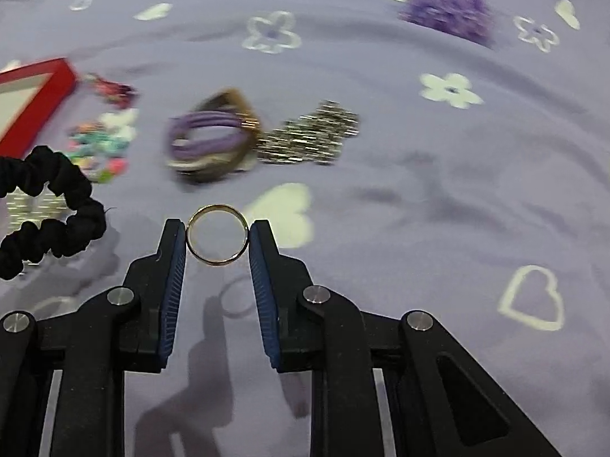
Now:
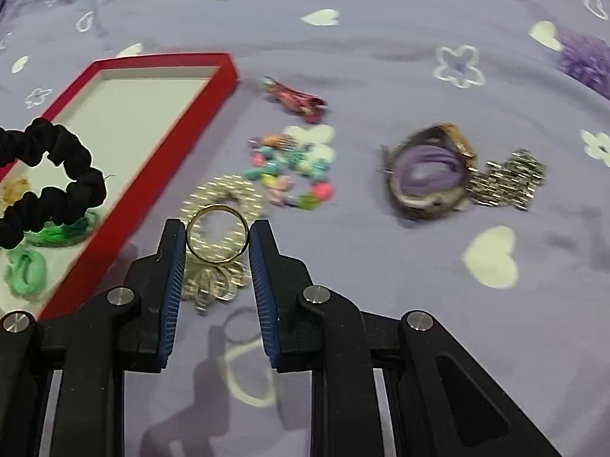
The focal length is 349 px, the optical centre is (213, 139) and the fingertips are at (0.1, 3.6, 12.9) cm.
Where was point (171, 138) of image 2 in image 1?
[5, 140]
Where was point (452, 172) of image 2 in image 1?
[230, 133]
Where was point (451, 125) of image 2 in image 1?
[235, 89]
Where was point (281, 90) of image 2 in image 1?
[100, 83]
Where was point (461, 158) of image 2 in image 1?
[239, 119]
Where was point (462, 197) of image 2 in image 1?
[244, 157]
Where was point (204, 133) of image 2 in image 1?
[42, 130]
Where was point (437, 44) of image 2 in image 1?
[250, 16]
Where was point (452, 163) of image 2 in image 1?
[231, 124]
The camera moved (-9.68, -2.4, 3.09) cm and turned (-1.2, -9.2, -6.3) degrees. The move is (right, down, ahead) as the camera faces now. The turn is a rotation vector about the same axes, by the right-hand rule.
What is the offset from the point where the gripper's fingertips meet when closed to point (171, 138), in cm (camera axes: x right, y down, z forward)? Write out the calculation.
Same point in image 1: (5, 140)
Lens distortion: too large to triangulate
Depth ≈ 25.0 cm
Right of the camera = (x − centre x) × depth / focal length = (171 − 213) × 25.0 / 349 = -3.0 cm
Down from the camera = (y − centre y) × depth / focal length = (138 − 139) × 25.0 / 349 = -0.1 cm
From the fingertips = (right, down, depth) − fingertips = (-3.0, -0.1, 25.0) − (0.1, 3.6, 12.9) = (-3.1, -3.7, 12.1) cm
Between the fingers? no
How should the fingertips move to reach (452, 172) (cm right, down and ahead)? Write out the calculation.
Same point in image 1: (230, 133)
Lens distortion: too large to triangulate
Depth ≈ 17.1 cm
Right of the camera ≈ 14.2 cm
Down from the camera ≈ 1.9 cm
From the fingertips = (right, down, depth) − fingertips = (14.2, 1.9, 17.1) − (0.1, 3.6, 12.9) = (14.1, -1.7, 4.2) cm
Between the fingers? no
